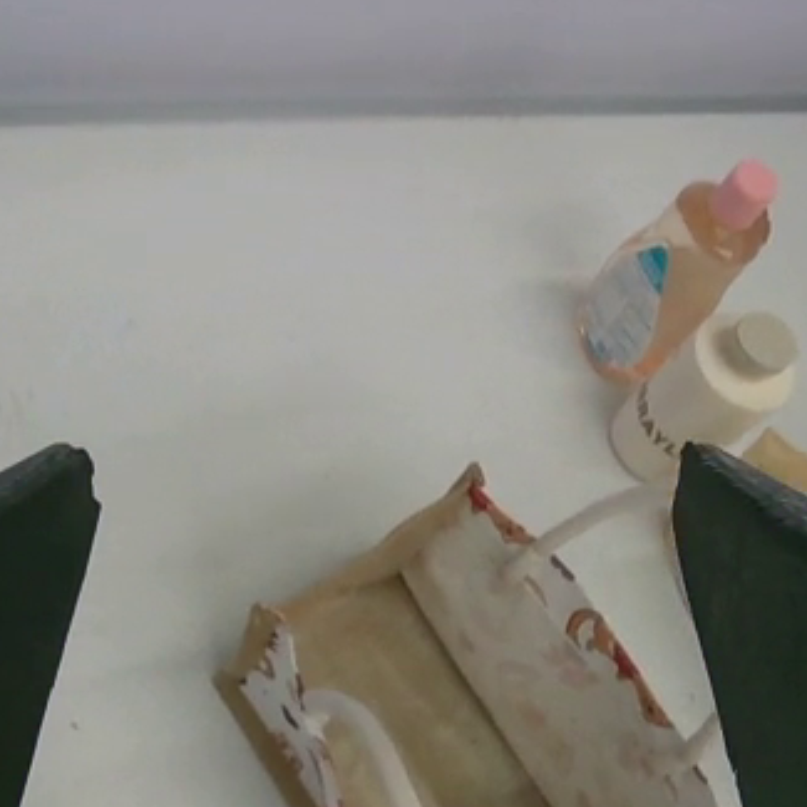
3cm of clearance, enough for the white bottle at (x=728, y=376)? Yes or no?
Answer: No.
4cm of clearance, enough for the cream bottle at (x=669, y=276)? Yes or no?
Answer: No.
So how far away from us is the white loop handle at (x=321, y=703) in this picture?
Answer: About 41.3cm.
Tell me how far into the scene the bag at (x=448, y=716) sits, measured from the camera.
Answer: About 57.5cm.
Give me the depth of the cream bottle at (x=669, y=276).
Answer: About 63.3cm.
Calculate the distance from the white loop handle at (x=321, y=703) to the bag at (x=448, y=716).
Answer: About 18.7cm.
